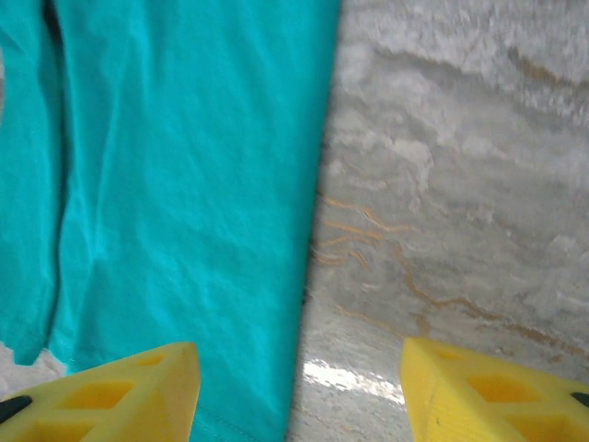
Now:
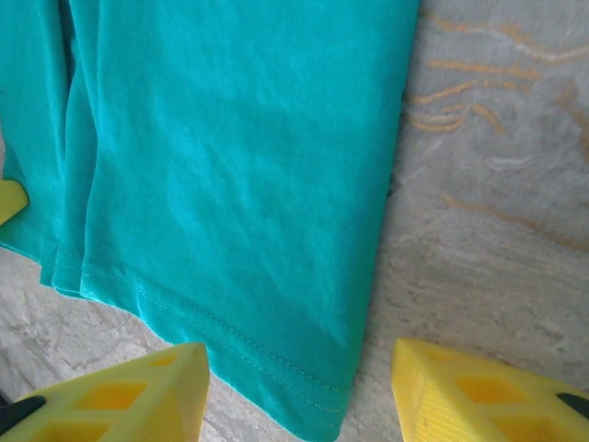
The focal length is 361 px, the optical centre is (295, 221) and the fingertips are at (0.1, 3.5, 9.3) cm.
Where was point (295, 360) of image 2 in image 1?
[242, 426]
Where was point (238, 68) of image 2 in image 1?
[204, 211]
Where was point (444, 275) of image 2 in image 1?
[340, 359]
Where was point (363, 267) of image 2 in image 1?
[289, 353]
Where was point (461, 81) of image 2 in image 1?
[342, 235]
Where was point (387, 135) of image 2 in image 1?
[299, 267]
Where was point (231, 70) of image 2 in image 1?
[199, 212]
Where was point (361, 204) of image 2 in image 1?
[283, 311]
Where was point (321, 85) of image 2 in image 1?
[257, 232]
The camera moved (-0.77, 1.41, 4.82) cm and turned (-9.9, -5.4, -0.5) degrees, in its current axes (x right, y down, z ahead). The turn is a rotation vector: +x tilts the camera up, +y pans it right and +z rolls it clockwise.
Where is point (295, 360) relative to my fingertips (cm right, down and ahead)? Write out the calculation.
In image 1: (242, 426)
Lens distortion: small, but the shift is too small to rely on once the turn is undone
Depth by eye ≈ 11.3 cm
Right of the camera = (x - centre x) * depth / focal length = (295 - 295) * 11.3 / 361 = 0.0 cm
Down from the camera = (y - centre y) * depth / focal length = (360 - 221) * 11.3 / 361 = 4.4 cm
From the fingertips = (right, down, depth) - fingertips = (0.0, 4.4, 11.3) - (0.1, 3.5, 9.3) = (-0.1, 0.9, 2.0) cm
Between the fingers? maybe
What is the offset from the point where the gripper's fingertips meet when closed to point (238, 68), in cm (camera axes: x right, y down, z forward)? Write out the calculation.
In image 1: (204, 211)
Lens distortion: small
With the camera's turn undone = (204, 211) rotated by (9.9, 5.4, 0.5) degrees = (238, 148)
Shift in y = 148 - 68 = 80 px
Pixels from centre = 148 - 221 = -73 px
Depth = (focal length * move down - pixels from centre * move ahead) / shift = (361 * 1.41 - (-73) * 4.82) / 80 = (509.01 - (-351.86)) / 80 = 860.87 / 80 = 10.8 cm
Right of the camera = (x - centre x) * depth / focal length = (238 - 295) * 10.8 / 361 = -1.7 cm
Down from the camera = (y - centre y) * depth / focal length = (68 - 221) * 10.8 / 361 = -4.6 cm
From the fingertips = (right, down, depth) - fingertips = (-1.7, -4.6, 10.8) - (0.1, 3.5, 9.3) = (-1.8, -8.1, 1.5) cm
Between the fingers? no
